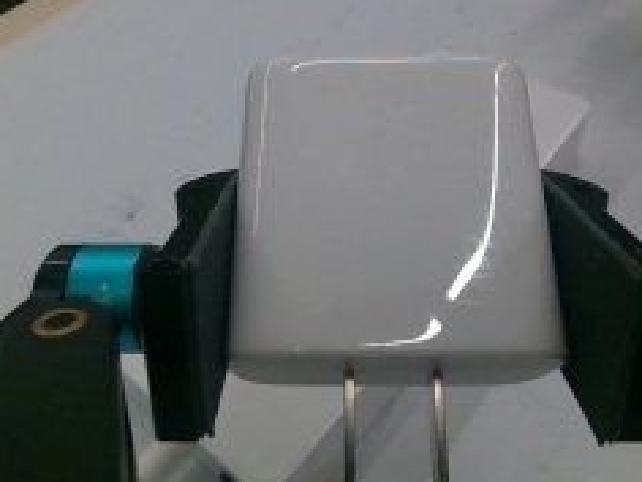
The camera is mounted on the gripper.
[request] teleop here, will the glossy white plastic plug adapter at (393, 290) fit between the pads at 2.8 centimeters open? True or false?
[reply] False.
[request] Looking at this photo, what's the depth of the glossy white plastic plug adapter at (393, 290), in centimetres? Leave out the unit.
[reply] 8.9
